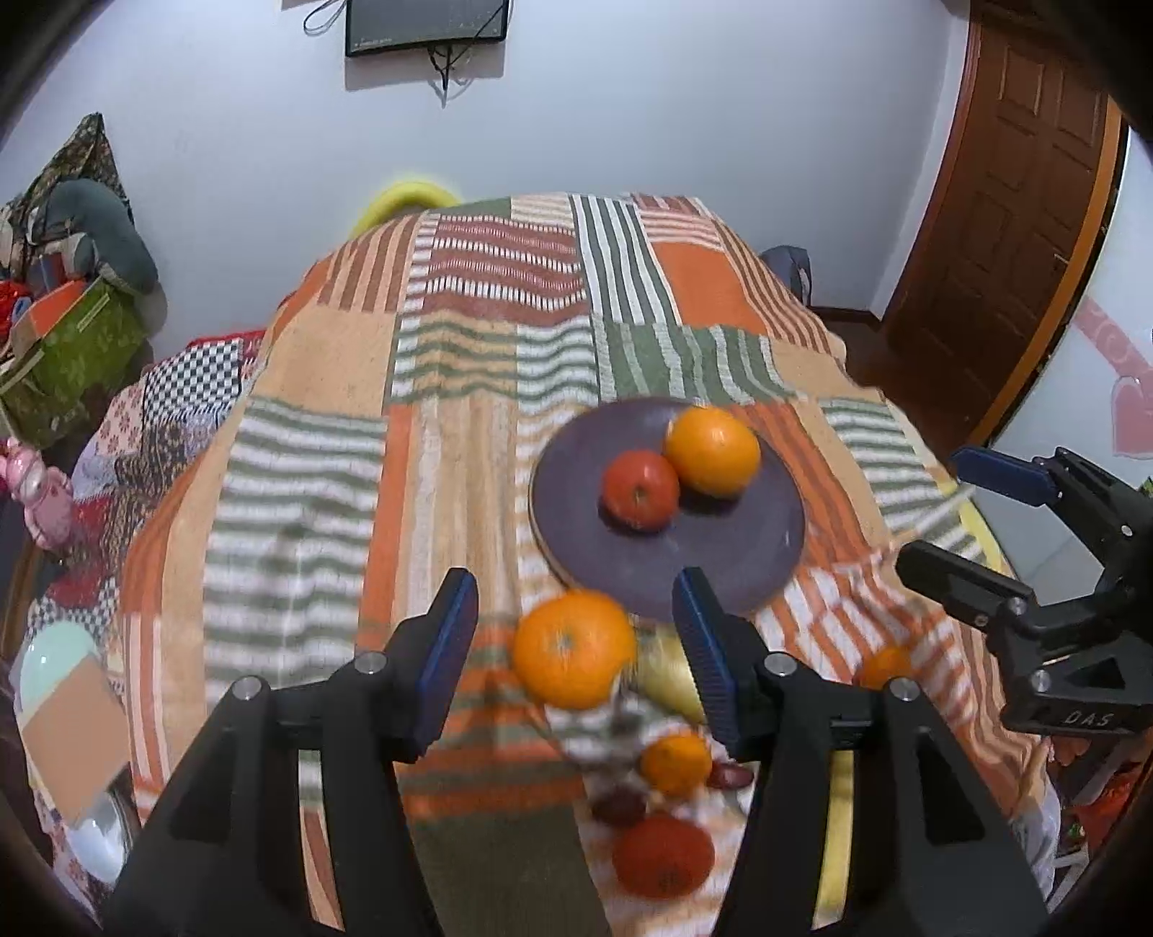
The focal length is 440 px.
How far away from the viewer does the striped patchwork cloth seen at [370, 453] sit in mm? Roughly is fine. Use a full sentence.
From the viewpoint of this photo, the striped patchwork cloth seen at [370, 453] is 317mm away.
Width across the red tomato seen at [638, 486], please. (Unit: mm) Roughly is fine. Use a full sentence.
A grasp on the red tomato seen at [638, 486] requires a jaw opening of about 48mm.
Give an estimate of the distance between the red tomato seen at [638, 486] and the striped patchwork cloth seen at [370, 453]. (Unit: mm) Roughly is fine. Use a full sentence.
The actual distance between the red tomato seen at [638, 486] and the striped patchwork cloth seen at [370, 453] is close to 205mm.
